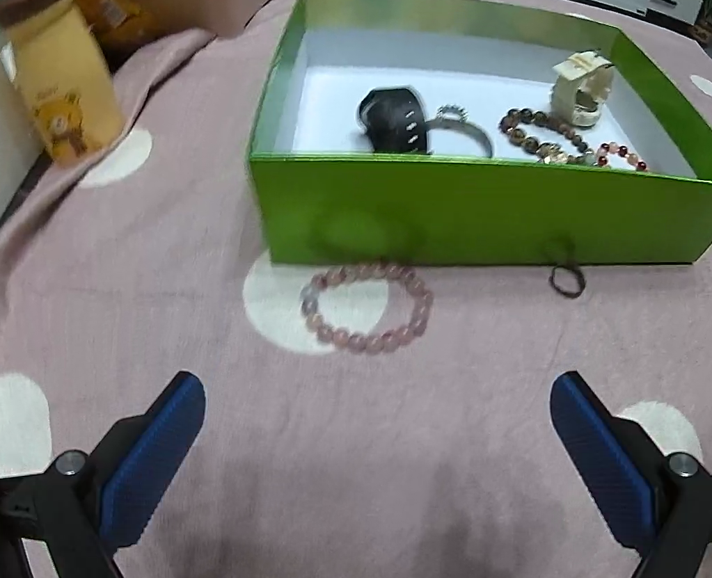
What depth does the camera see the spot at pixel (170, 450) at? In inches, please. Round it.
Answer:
4 in.
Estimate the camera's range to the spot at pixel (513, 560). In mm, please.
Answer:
144 mm.
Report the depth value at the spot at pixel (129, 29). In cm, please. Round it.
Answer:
30 cm.
